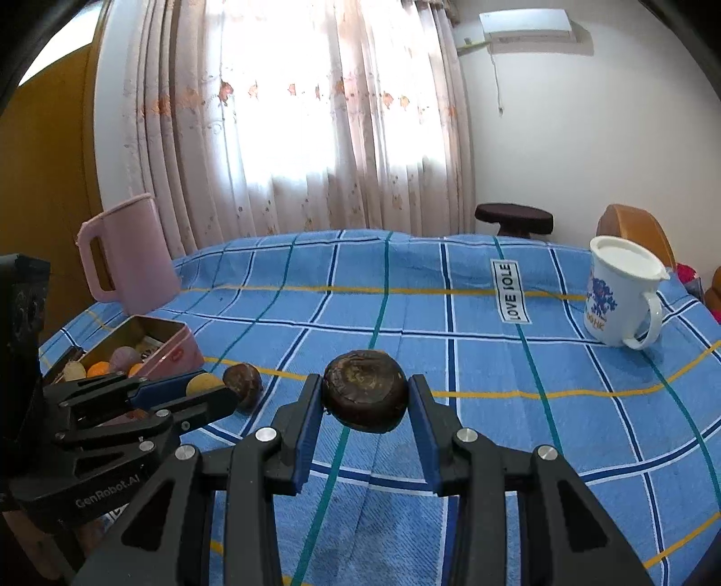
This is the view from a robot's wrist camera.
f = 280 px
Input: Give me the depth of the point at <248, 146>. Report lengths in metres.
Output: 0.947 m
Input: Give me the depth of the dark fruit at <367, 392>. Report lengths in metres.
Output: 0.109 m
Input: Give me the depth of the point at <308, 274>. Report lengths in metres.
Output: 0.390 m
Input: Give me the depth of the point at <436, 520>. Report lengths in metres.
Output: 0.115 m
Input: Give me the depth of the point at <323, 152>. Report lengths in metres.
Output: 1.226 m
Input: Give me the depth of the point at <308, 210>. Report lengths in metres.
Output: 1.260 m
